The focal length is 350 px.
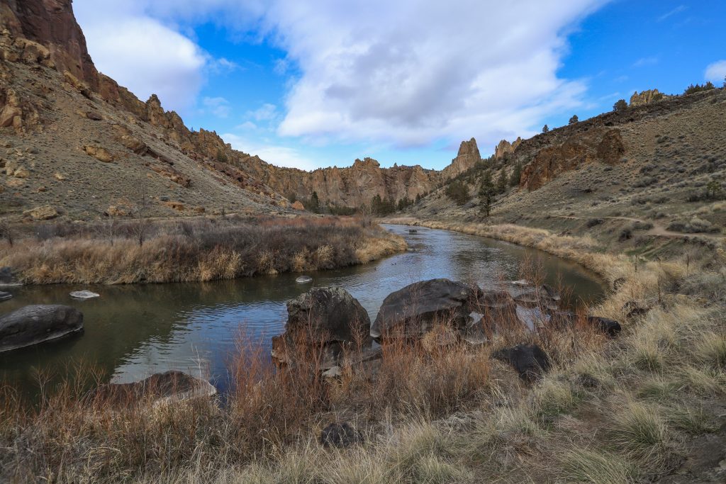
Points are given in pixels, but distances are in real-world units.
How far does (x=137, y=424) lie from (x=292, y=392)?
1.83 meters

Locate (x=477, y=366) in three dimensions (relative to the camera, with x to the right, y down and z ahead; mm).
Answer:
(1739, 1895, 5344)

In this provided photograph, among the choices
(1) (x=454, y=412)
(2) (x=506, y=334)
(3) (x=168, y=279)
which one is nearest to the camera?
(1) (x=454, y=412)

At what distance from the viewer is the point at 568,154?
2148 inches

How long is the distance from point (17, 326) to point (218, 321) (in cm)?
475

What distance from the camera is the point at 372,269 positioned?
20.1 metres

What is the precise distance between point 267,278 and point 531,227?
29874mm

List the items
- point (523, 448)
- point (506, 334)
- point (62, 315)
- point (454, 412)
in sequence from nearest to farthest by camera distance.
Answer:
point (523, 448), point (454, 412), point (506, 334), point (62, 315)

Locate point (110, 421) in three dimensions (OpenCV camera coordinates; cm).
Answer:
(-283, 202, 396)

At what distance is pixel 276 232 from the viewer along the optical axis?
22.3 meters

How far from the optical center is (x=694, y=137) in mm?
40750

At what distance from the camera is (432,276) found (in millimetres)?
17844

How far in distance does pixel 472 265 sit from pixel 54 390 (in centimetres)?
1854

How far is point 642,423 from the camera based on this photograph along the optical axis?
2.99 metres

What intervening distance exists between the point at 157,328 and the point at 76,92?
5641 cm

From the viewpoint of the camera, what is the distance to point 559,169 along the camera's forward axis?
54.2 meters

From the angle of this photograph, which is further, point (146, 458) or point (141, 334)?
point (141, 334)

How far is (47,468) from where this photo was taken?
10.5ft

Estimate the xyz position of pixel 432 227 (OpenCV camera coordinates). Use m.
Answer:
(11.33, -2.30, 57.06)

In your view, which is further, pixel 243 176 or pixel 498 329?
pixel 243 176

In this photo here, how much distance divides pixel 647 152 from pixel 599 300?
4458 centimetres

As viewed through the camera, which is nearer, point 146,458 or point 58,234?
point 146,458

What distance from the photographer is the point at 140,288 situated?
15.2 meters
